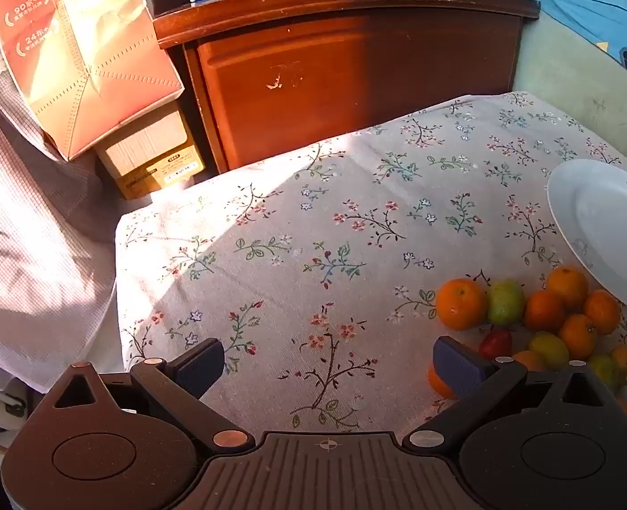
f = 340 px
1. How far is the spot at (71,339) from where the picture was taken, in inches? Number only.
15.1
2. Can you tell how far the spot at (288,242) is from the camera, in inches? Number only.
10.1
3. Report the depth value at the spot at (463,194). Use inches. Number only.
10.9
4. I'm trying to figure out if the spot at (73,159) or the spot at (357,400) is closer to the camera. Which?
spot at (357,400)
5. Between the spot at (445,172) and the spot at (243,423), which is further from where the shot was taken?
spot at (445,172)
